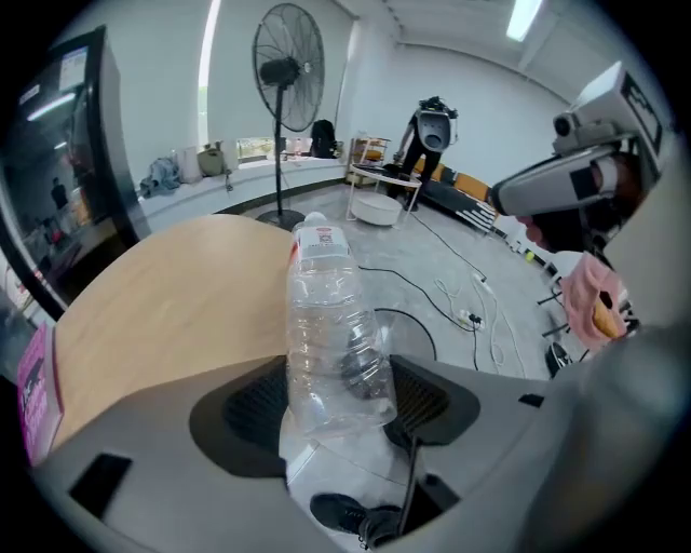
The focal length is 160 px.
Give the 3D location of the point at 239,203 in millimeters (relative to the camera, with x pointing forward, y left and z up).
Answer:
(1201, 887, 641)

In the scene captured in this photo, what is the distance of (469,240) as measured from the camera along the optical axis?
1659 mm

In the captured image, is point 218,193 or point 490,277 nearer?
point 218,193

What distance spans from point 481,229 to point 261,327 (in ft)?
10.37

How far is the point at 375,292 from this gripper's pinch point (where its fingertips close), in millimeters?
763

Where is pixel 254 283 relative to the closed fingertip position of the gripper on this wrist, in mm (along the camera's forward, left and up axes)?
(104, 132, 46)

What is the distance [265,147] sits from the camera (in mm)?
1311

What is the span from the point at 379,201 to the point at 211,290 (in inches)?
56.72

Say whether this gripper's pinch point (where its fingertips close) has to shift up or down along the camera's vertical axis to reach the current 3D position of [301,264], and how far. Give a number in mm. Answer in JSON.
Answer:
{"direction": "up", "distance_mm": 63}

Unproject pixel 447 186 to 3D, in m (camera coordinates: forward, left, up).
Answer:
(2.027, -1.578, 1.382)

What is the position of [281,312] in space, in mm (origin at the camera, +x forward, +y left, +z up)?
(190, 74, -42)

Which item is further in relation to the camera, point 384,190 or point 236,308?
point 384,190

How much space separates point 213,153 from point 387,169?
137.0 centimetres

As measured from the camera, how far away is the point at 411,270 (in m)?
1.04

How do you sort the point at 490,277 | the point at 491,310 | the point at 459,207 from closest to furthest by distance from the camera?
the point at 491,310 → the point at 490,277 → the point at 459,207

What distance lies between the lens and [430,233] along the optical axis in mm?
1522

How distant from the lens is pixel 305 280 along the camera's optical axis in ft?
0.36

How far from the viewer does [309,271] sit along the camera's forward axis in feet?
0.36

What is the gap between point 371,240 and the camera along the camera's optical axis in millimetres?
1226

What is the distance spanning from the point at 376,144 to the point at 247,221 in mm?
2583

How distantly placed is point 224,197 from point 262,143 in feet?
2.41

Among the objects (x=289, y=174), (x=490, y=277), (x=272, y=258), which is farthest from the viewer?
(x=289, y=174)

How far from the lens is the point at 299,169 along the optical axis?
154.1 centimetres

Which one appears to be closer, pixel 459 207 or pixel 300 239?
pixel 300 239

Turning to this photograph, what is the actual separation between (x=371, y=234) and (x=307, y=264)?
1.25 metres

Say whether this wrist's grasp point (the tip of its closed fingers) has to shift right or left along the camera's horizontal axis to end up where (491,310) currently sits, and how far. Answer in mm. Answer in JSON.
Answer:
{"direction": "right", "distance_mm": 1008}

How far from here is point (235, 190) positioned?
43.78 inches
